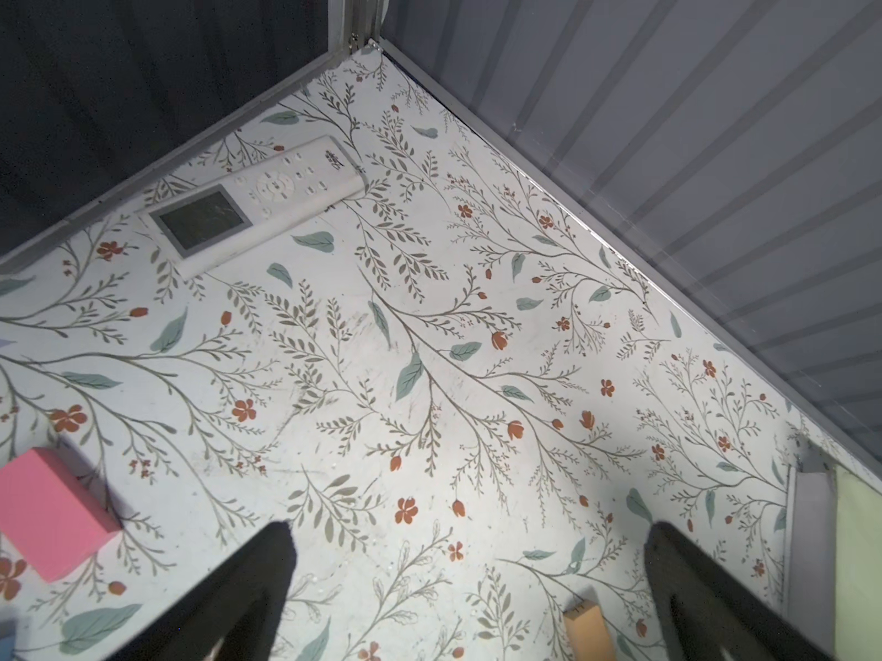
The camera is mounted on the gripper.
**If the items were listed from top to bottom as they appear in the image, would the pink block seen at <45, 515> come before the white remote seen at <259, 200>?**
no

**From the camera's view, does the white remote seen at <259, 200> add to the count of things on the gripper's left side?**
yes

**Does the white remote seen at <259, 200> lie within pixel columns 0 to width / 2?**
yes

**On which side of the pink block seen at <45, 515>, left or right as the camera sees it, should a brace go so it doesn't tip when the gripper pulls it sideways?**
right

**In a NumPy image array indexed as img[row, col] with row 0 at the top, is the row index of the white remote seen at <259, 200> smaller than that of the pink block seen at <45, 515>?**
yes

